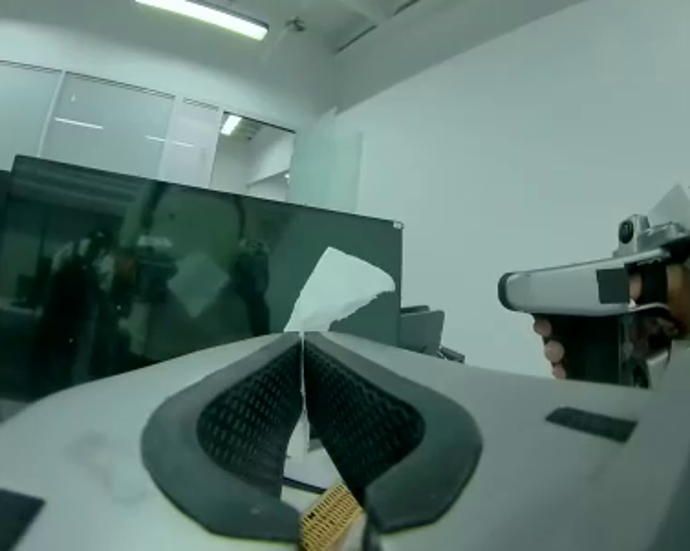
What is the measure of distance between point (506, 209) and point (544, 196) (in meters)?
0.213

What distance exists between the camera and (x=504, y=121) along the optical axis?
53.81 inches

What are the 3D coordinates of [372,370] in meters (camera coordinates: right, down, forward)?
(0.009, 0.029, 0.087)

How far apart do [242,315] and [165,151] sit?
2485 millimetres

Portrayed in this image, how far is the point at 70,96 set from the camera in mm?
1303

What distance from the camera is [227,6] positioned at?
5.467ft

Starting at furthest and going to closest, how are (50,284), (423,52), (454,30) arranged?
(423,52) → (454,30) → (50,284)

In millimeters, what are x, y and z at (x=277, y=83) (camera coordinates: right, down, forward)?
(-683, -2048, 2417)

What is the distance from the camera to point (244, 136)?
2554mm

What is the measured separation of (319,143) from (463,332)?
6.611ft

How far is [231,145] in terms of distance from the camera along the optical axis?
2.494 meters

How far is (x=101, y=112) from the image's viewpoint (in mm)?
1529

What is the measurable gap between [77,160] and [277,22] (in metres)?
2.439

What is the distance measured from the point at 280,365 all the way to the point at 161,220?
271 millimetres

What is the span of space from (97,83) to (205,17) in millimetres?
1190

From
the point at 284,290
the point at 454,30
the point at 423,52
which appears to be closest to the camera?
the point at 284,290

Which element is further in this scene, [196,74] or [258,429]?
[196,74]

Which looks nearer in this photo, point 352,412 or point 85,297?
point 352,412

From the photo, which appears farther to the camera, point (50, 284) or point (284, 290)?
point (284, 290)

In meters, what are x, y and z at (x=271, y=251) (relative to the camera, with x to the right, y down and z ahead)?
(-0.099, -0.030, 0.368)

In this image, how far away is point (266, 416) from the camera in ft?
0.302

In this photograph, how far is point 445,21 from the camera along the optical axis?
1586 millimetres

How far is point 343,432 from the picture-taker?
0.316ft
